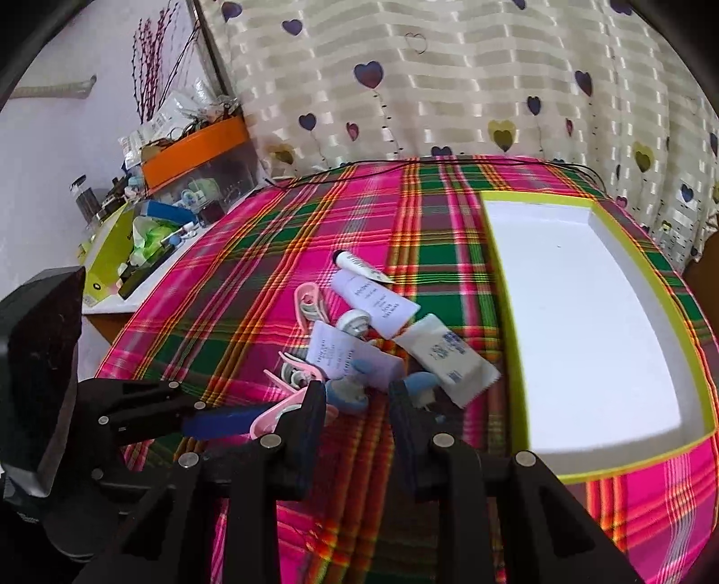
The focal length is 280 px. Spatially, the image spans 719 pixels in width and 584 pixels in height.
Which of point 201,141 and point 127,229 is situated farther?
point 127,229

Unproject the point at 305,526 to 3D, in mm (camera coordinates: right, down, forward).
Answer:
(-28, 113, 115)

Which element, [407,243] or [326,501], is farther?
[407,243]

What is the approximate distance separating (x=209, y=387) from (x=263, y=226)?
0.971 feet

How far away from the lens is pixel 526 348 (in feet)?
0.515

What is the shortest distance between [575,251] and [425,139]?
43.3cm

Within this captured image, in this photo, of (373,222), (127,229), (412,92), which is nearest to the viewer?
(373,222)

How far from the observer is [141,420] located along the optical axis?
10.7 centimetres

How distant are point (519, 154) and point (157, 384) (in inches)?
27.45

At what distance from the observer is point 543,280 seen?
0.192 m

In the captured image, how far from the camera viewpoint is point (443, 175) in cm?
40.9

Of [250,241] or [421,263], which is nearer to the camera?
[421,263]

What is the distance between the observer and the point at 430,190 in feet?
1.205

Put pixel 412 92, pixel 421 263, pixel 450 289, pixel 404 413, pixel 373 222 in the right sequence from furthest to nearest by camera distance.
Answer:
pixel 412 92 > pixel 373 222 > pixel 421 263 > pixel 450 289 > pixel 404 413

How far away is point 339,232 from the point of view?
326 millimetres

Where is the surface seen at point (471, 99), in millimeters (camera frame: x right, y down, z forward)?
(235, -444, 398)

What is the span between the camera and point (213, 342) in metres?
0.240

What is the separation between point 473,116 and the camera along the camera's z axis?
0.426 m

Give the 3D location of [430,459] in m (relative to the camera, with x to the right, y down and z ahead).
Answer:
(0.022, 0.043, 0.072)

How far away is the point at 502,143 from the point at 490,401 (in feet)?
1.874

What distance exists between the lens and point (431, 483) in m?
0.064

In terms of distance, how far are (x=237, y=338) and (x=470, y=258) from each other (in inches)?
8.97

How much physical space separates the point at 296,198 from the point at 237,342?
35.5cm
